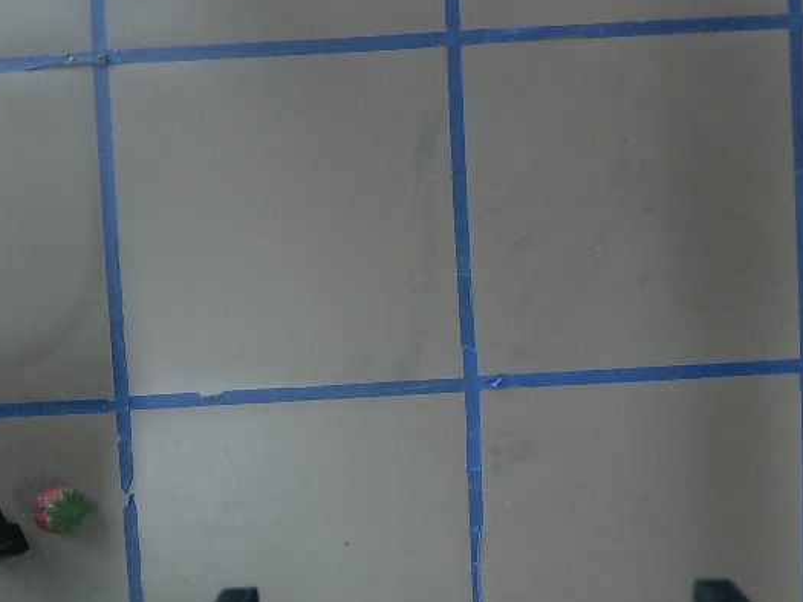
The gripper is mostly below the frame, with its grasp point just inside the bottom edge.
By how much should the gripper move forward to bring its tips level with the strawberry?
It's 300 mm.

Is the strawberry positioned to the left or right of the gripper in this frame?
left

